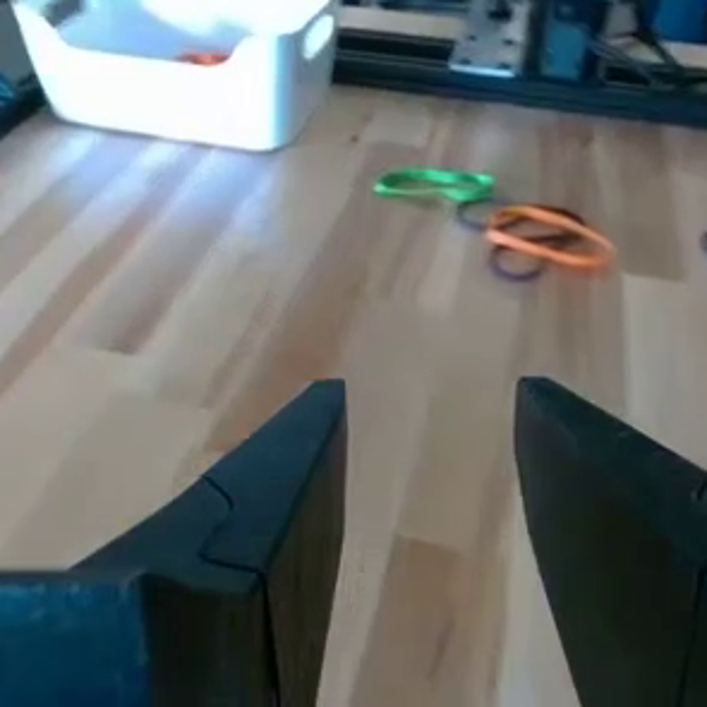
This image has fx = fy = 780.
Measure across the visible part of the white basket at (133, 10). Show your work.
Actual span: about 20.5 cm
Edge pixels: (23, 31), (331, 67)
Span in pixels = sqrt((331 - 23)^2 + (67 - 31)^2) = 310 px
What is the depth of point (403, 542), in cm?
28.3
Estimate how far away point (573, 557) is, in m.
0.08
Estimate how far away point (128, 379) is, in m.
0.34
